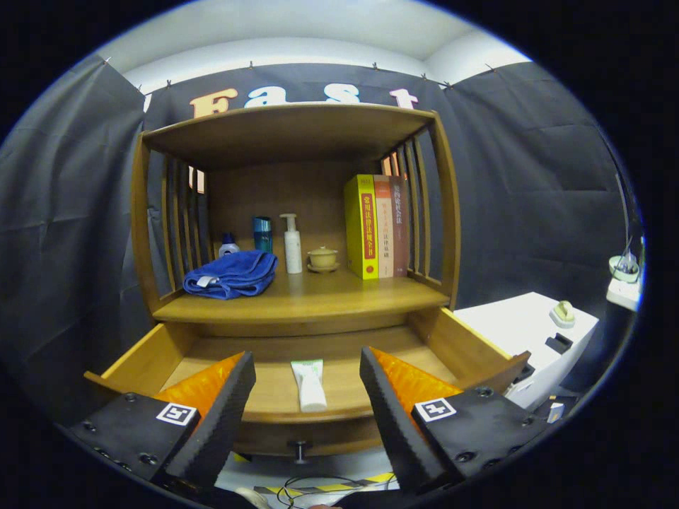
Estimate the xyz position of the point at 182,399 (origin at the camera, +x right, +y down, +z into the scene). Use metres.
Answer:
(-0.069, 0.076, 0.067)

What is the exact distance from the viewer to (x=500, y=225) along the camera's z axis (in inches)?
46.77

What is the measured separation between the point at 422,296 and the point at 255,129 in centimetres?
49.5

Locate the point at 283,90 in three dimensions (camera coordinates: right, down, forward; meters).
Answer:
(-0.250, -1.005, 0.899)

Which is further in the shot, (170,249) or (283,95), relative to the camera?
(283,95)

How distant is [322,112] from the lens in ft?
1.136

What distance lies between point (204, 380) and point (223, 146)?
54.7 cm

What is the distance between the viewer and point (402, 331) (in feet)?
1.604

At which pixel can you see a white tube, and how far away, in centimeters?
(310,385), 29.2 centimeters

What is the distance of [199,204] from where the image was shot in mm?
571

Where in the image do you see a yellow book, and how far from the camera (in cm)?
[361, 226], 54.3 cm

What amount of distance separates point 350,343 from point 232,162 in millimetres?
622

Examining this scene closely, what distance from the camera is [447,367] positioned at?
326 mm

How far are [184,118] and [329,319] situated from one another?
4.259 ft

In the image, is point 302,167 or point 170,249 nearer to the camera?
point 170,249

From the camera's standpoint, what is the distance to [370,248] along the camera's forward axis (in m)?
0.551

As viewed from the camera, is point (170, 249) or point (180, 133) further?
point (170, 249)

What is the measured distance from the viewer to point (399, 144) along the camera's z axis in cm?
52.7

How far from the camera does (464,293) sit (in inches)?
47.45

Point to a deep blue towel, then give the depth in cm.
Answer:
[231, 274], 43.3 cm
